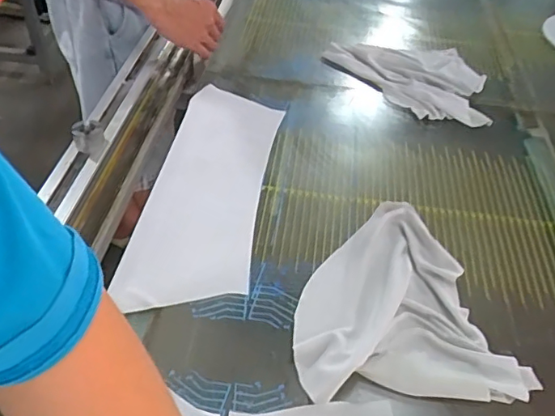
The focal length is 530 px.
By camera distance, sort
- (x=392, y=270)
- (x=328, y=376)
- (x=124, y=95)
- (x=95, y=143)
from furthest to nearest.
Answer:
(x=124, y=95), (x=95, y=143), (x=392, y=270), (x=328, y=376)

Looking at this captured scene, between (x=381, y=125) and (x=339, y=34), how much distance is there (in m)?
0.34

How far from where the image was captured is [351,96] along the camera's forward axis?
93.8 centimetres

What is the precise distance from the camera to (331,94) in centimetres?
93.6

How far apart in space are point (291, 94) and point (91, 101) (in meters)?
0.41

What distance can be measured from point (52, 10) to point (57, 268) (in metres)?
0.92

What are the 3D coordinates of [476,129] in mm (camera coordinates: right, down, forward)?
(332, -131, 892)

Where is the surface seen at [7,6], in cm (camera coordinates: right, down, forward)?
(-116.3, -87.0, 230.0)

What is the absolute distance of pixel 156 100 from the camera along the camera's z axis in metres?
0.89

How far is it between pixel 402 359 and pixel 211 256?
26.1cm

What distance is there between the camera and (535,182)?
2.594 ft

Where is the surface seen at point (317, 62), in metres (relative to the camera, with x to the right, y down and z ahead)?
(0.075, -0.273, 1.002)

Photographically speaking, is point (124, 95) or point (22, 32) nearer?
point (124, 95)

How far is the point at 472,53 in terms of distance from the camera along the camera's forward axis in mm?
1077

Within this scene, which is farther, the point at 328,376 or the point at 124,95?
the point at 124,95

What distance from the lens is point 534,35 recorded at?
1191 mm

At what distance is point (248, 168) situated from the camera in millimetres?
773

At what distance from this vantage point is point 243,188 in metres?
0.74

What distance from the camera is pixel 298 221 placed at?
2.283 feet

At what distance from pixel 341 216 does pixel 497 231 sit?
0.23 m

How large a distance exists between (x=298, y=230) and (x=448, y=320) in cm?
21.2

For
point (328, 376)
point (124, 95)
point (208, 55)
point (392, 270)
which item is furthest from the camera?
point (208, 55)

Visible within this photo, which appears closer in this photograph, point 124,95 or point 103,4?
point 124,95
